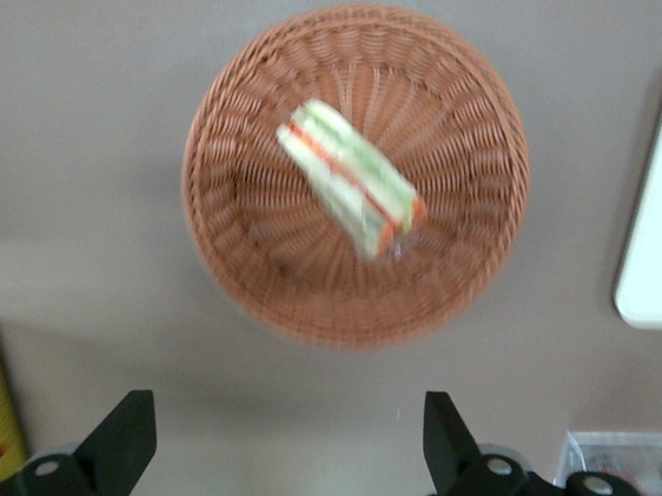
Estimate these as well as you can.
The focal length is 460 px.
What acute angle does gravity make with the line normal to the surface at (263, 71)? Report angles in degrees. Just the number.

61

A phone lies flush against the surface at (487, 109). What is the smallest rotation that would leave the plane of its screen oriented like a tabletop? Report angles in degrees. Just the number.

59

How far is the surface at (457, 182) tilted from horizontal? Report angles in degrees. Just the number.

3

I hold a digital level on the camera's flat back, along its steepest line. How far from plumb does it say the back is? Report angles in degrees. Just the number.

71

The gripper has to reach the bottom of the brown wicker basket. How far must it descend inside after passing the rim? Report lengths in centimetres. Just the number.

4.4

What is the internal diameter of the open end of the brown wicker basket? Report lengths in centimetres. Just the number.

27.4

